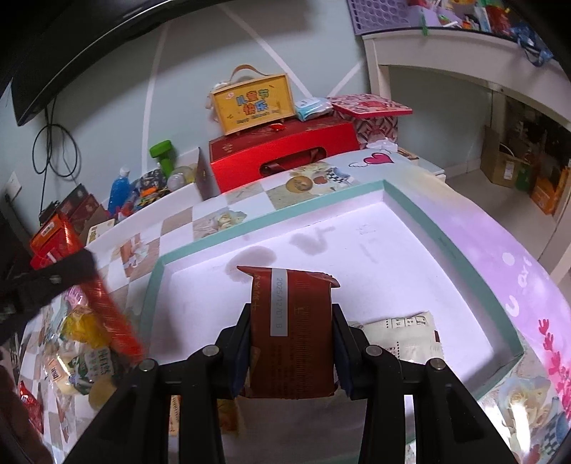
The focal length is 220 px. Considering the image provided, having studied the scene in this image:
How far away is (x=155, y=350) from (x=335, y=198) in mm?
254

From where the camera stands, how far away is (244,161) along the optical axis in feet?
1.349

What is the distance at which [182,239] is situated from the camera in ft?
0.971

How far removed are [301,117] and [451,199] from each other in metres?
0.420

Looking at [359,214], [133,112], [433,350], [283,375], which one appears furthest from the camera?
[133,112]

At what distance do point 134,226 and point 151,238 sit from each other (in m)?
0.085

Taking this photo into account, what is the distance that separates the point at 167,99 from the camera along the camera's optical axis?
443mm

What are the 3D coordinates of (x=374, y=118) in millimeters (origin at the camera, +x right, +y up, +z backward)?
(230, 361, -482)

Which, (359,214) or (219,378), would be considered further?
(359,214)

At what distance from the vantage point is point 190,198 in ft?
1.199

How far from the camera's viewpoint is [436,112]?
2.385ft

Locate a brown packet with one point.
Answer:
(293, 332)

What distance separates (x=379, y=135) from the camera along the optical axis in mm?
521

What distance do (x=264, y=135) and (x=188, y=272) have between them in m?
0.371

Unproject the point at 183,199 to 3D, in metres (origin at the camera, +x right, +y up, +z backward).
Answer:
(-0.194, 0.096, -0.362)

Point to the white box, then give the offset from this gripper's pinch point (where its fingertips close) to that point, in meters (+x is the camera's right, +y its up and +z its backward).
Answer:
[393, 257], offset (0.096, 0.031, -0.061)

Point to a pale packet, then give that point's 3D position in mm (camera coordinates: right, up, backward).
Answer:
[407,336], at (77, -55, -121)

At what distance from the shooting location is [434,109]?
0.711 m

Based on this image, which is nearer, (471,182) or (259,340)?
(259,340)

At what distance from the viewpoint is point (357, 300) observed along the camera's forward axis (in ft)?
0.564
